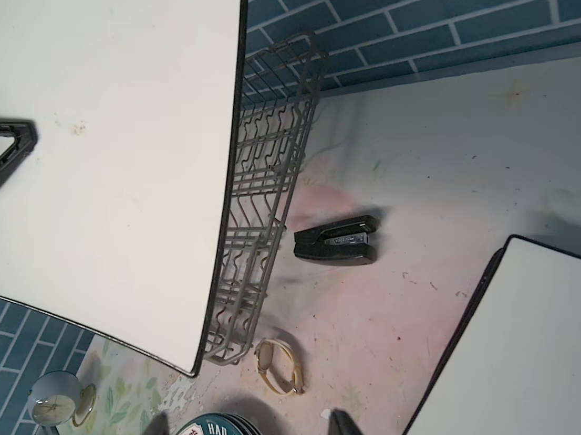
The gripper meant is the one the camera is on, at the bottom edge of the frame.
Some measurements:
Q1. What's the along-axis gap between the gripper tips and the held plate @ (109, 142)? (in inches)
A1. around 6.1 in

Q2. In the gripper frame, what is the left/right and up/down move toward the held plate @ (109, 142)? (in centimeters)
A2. 8.4 cm to the left; 3.1 cm up

